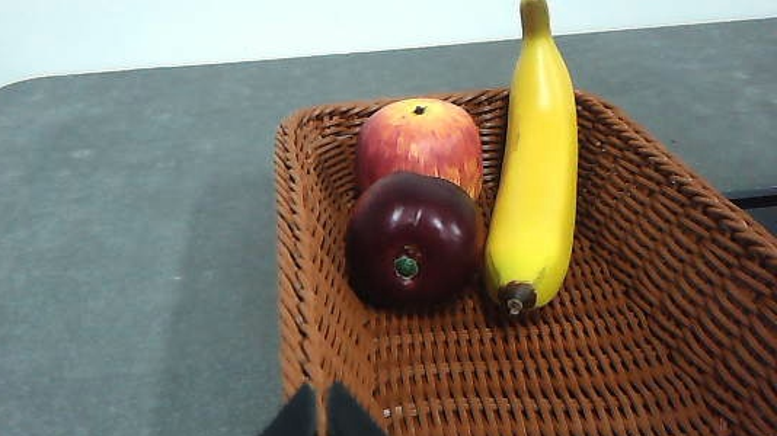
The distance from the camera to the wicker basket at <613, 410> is 10.3 inches.
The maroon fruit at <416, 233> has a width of 2.4 inches.
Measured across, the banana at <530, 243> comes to 1.4 inches.
